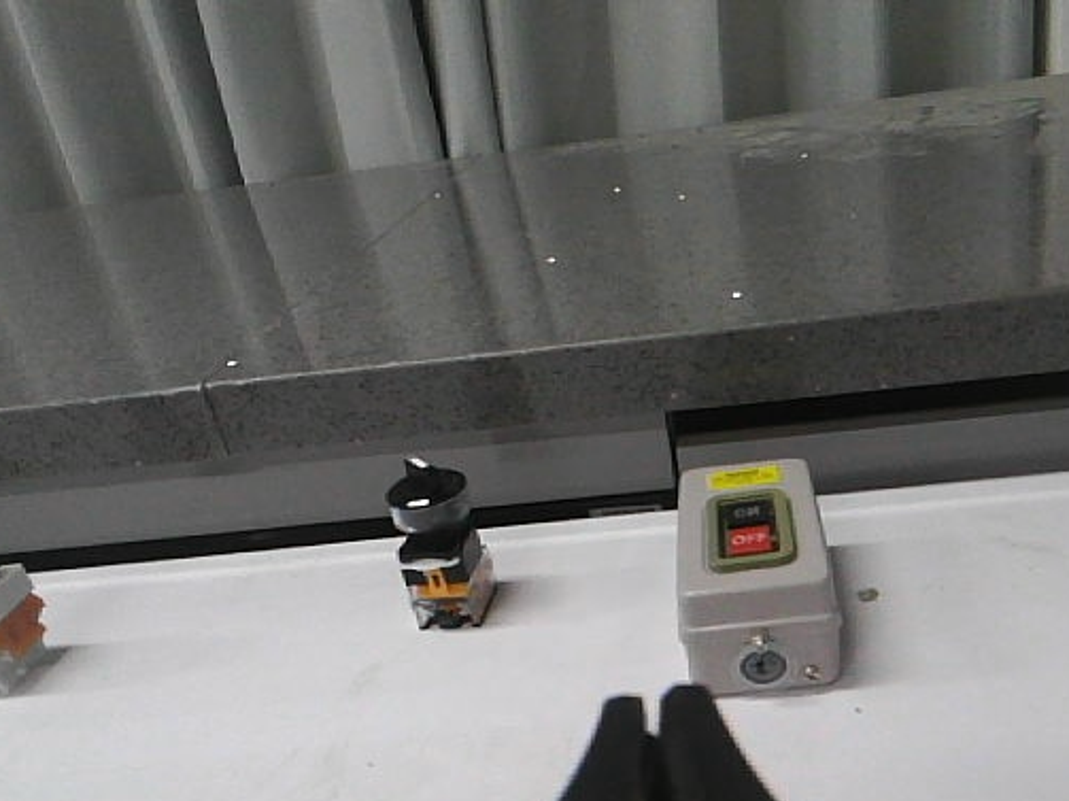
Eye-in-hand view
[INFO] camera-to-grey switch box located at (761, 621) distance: 37.5 cm
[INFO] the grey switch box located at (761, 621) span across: 5.4 cm
